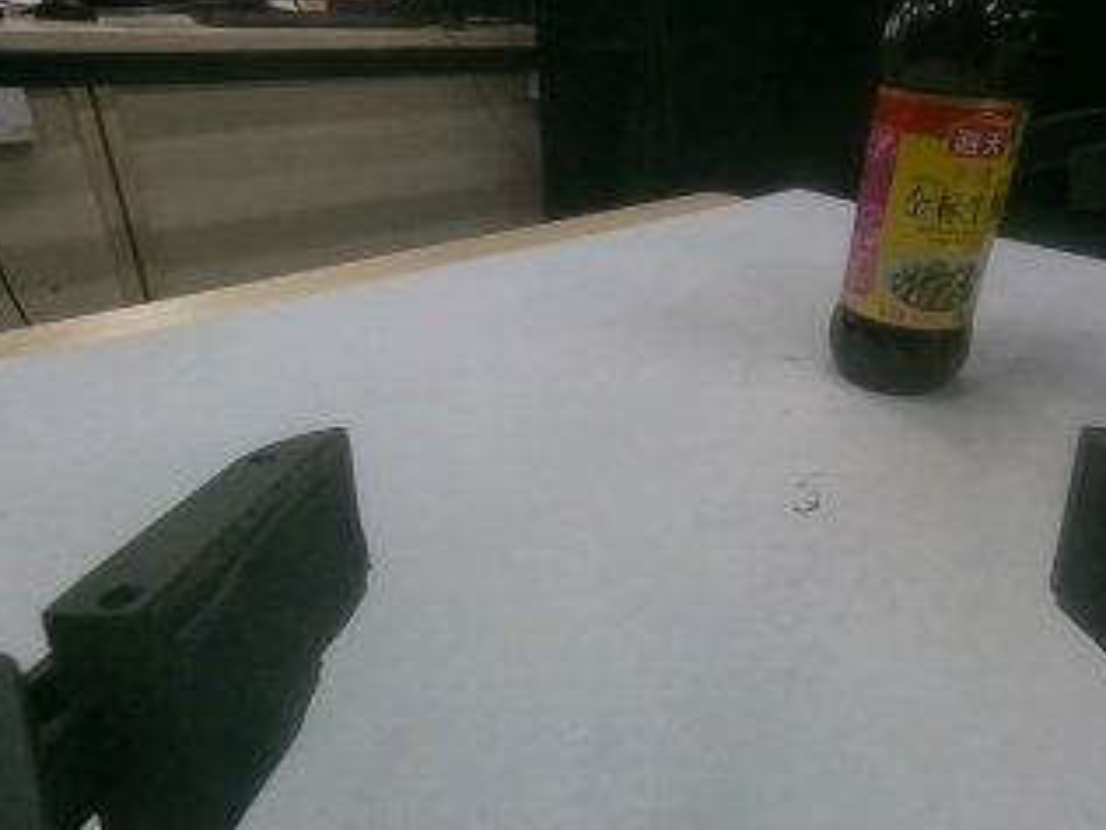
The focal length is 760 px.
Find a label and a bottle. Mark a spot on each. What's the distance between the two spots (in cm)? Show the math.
Label: pixel (946, 138), depth ≈ 30.3 cm
Bottle: pixel (957, 33), depth ≈ 28.6 cm
Difference across the image ≈ 3.4 cm
Depth difference = 30.3 - 28.6 = 1.7 cm
Distance = √(difference across the image² + depth difference²) = √(3.4² + 1.7²) = 3.8 cm
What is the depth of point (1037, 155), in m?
0.36
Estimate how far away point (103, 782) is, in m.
0.06
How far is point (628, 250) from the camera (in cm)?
52.6
